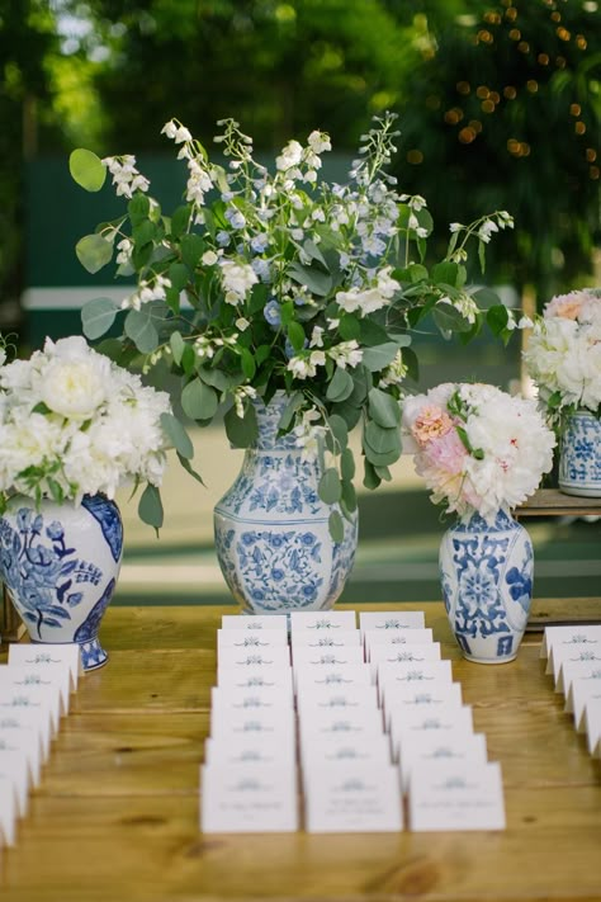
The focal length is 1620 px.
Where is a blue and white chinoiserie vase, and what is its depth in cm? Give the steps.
Pixel: (280, 529)
Edges: (260, 402), (293, 608)
Size in the image = √((293 − 260)² + (608 − 402)²) = 209 px
Real size ≈ 25.3 cm
Depth = focal length × real size / size in the image = 1620 × 25.3 / 209 = 196.1 cm
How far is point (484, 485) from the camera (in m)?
1.849
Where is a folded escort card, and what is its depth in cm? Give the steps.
Pixel: (351, 798)
Edges: (304, 797), (400, 801)
Size in the image = √((400 − 304)² + (801 − 797)²) = 96 px
Real size ≈ 8.8 cm
Depth = focal length × real size / size in the image = 1620 × 8.8 / 96 = 148.5 cm
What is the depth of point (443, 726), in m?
1.610
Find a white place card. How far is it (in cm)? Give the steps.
Pixel: (247, 799)
Edges: (200, 798), (296, 801)
Size in the image = √((296 − 200)² + (801 − 798)²) = 96 px
Real size ≈ 8.8 cm
Depth = focal length × real size / size in the image = 1620 × 8.8 / 96 = 148.5 cm
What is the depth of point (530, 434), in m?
1.870
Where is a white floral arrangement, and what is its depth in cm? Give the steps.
Pixel: (477, 447)
Edges: (403, 414), (542, 476)
Size in the image = √((542 − 403)² + (476 − 414)²) = 152 px
Real size ≈ 17.6 cm
Depth = focal length × real size / size in the image = 1620 × 17.6 / 152 = 187.6 cm
